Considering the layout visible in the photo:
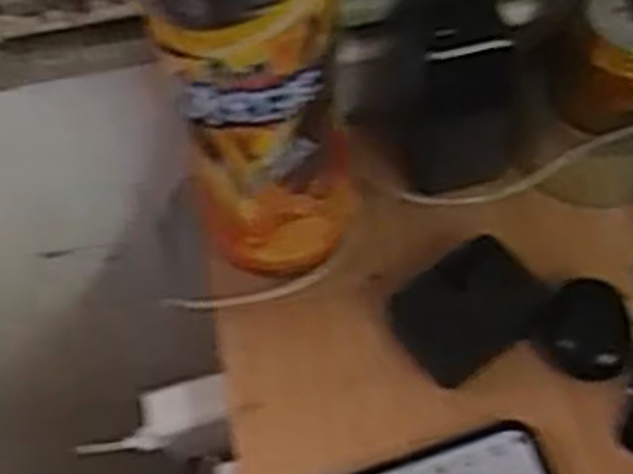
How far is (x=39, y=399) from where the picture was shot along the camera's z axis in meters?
0.937

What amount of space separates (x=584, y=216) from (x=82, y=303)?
15.66 inches

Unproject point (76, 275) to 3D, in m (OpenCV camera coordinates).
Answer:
(-0.173, 0.027, 0.834)

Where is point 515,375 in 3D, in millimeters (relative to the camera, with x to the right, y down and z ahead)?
(109, 76, 604)

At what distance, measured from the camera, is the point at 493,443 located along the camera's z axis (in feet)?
1.904

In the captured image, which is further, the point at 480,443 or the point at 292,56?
the point at 480,443

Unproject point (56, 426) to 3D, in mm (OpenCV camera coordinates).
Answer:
(-216, 158, 970)

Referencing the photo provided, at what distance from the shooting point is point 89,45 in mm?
595

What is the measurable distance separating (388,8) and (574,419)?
247mm

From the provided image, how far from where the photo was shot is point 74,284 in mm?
844

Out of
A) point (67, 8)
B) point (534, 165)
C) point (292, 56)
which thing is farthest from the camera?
point (534, 165)

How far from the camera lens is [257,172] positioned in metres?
0.565

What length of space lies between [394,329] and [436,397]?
4.3cm

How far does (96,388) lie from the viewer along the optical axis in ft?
3.100

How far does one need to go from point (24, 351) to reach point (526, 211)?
16.74 inches

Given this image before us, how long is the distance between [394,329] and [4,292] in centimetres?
33.8

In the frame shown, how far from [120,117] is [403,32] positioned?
17.8 centimetres

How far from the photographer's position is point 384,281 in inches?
25.61

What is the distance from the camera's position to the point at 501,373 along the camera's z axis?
60.5 centimetres

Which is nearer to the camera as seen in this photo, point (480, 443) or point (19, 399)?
point (480, 443)

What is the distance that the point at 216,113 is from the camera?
0.519 metres

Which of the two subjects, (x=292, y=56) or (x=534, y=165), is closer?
(x=292, y=56)

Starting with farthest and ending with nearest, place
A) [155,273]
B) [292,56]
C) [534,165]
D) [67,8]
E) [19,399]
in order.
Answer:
1. [19,399]
2. [155,273]
3. [534,165]
4. [67,8]
5. [292,56]
